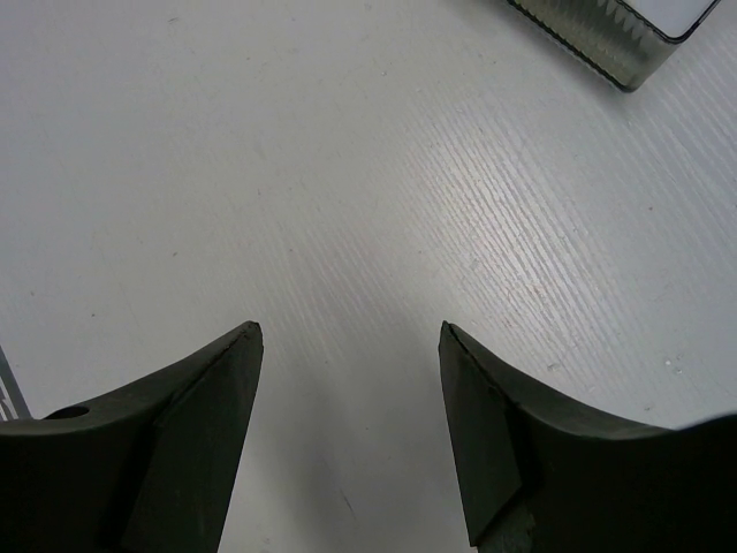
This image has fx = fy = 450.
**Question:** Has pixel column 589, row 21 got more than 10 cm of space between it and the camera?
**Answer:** Yep.

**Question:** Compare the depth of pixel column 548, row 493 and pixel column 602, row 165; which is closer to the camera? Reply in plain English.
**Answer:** Pixel column 548, row 493 is nearer.

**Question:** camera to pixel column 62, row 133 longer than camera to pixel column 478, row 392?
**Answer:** Yep.

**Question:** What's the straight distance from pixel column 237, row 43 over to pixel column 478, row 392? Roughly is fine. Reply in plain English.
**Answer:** About 26 cm, straight-line.

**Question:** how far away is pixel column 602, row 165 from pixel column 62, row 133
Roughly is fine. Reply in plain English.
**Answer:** Close to 32 cm.

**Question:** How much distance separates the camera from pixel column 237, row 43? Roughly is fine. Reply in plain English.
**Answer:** 27 cm.

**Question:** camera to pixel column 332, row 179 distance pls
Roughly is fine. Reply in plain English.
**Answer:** Roughly 25 cm from the viewpoint.

